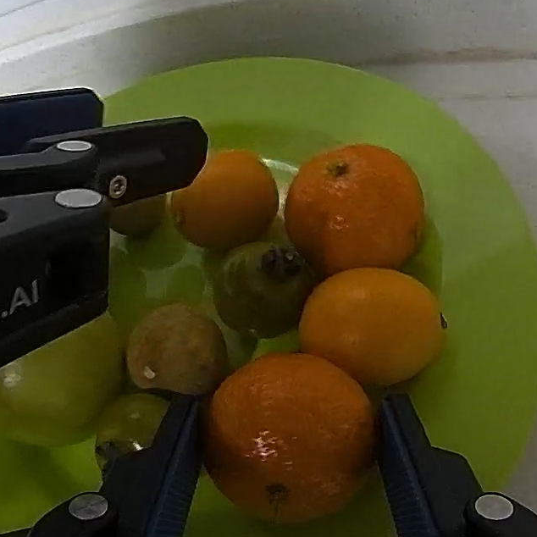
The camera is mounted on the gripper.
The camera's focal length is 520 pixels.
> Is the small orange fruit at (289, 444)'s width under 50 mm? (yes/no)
Yes
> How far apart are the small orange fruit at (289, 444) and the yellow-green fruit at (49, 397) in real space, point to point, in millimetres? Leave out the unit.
67
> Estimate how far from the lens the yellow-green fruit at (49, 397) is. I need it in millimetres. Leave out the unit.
124
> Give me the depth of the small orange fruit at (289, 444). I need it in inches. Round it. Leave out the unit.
4
